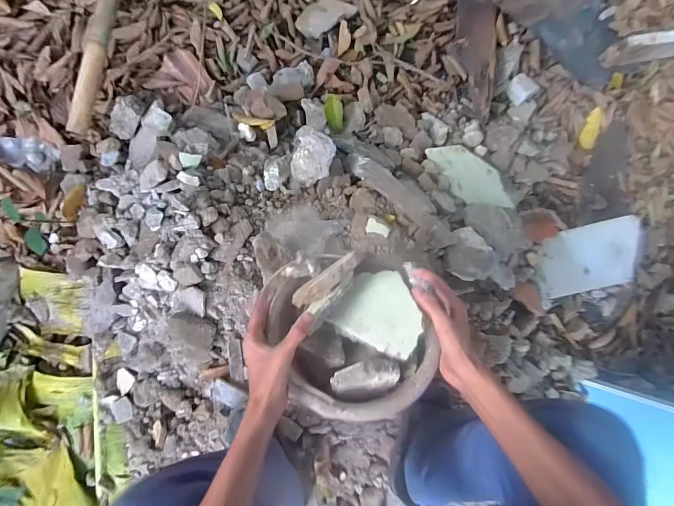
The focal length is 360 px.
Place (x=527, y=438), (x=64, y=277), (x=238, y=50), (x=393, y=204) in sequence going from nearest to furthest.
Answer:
(x=527, y=438) → (x=393, y=204) → (x=64, y=277) → (x=238, y=50)

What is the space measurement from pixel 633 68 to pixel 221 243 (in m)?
1.348

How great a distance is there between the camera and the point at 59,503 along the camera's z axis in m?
0.900

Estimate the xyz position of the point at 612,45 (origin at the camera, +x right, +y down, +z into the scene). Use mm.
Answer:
(785, -590, 1032)

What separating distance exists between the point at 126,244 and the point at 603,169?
1.402 meters

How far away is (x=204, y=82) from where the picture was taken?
1034 millimetres

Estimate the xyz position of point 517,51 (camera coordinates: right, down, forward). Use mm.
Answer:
(532, -593, 1066)

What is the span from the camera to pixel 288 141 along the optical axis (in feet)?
3.340

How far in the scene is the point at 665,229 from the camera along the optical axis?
124.9cm

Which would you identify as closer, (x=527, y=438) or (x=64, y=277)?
(x=527, y=438)

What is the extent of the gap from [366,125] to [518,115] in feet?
1.585

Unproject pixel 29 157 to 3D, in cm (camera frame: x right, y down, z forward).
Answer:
(-83.7, -26.0, 98.4)

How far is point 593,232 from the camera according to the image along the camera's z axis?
1.064 meters

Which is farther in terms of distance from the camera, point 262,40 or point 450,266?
point 262,40

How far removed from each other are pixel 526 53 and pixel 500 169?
36.7cm

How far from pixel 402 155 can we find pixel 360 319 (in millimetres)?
619

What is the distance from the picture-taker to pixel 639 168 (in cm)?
117.1

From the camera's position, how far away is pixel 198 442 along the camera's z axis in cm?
80.0

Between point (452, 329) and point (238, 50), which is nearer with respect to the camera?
point (452, 329)

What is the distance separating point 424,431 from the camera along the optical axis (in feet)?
2.381

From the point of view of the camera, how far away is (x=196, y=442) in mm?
801

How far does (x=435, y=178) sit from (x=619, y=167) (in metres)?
0.690

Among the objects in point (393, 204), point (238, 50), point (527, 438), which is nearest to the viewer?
point (527, 438)
